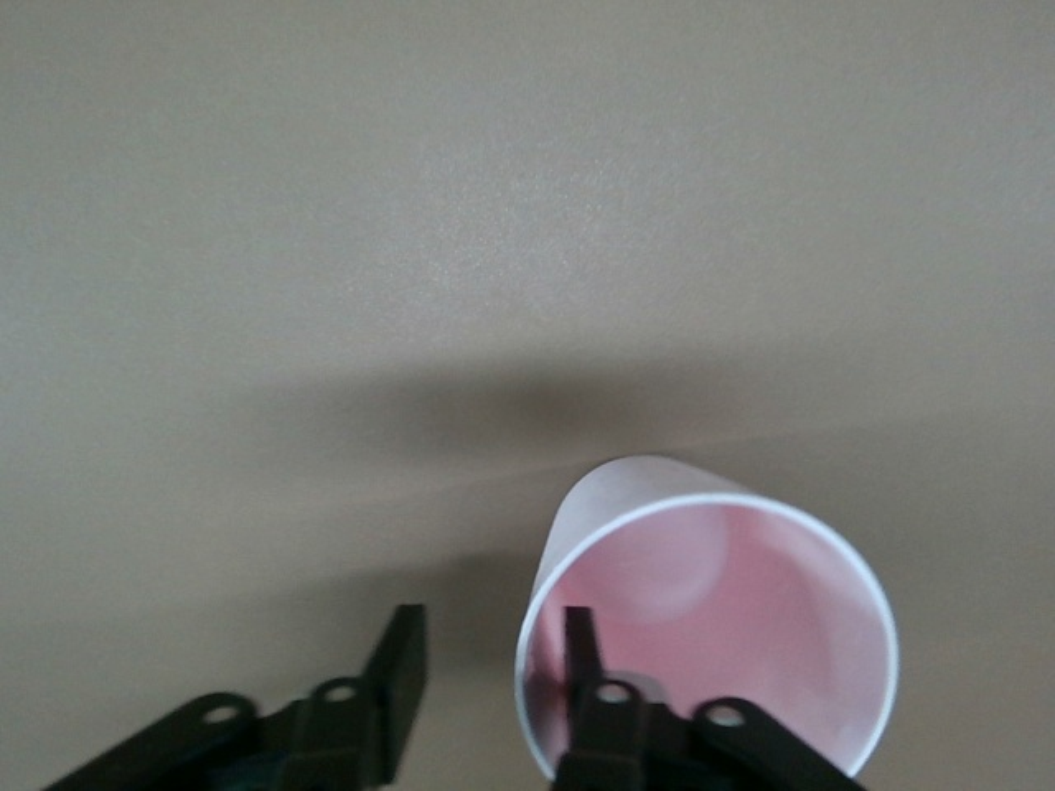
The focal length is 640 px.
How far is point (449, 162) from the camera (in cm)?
19.2
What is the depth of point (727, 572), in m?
0.200
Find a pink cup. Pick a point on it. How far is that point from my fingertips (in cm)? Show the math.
Where the fingertips would meet: pixel (492, 644), depth: about 16.4 cm
Pink cup: pixel (719, 592), depth: about 20.0 cm
Forward = object depth - fingertip depth = 20.0 - 16.4 = 3.6 cm
Right of the fingertips: about 6.9 cm
Down from the fingertips: about -0.3 cm
Total distance = sqrt(forward^2 + right^2 + down^2) = sqrt(3.6^2 + 6.9^2 + (-0.3)^2) = 7.8 cm
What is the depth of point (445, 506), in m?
0.205
